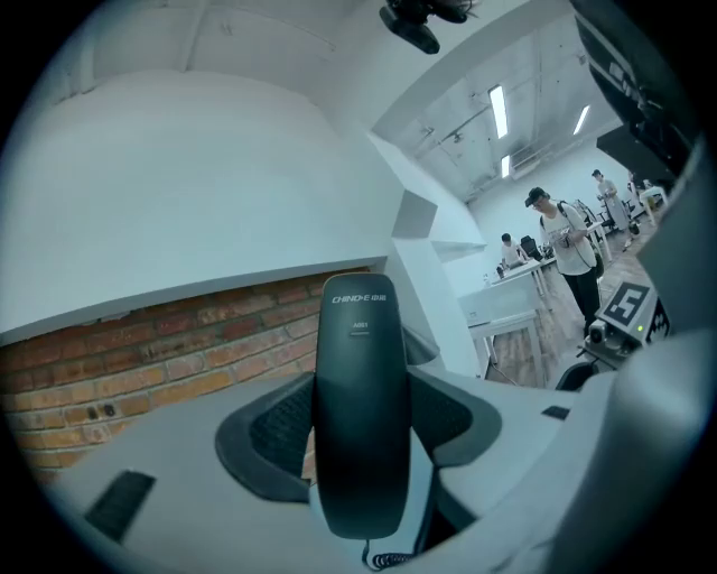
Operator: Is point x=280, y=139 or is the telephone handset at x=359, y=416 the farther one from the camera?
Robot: Point x=280, y=139
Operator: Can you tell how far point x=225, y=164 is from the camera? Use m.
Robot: Approx. 0.37 m
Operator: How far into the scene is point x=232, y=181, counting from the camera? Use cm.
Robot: Approx. 38 cm
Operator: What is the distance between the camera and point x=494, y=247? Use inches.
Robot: Approx. 151 in
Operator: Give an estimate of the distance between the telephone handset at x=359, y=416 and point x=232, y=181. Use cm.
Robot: Approx. 60 cm
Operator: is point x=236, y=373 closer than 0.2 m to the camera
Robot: No
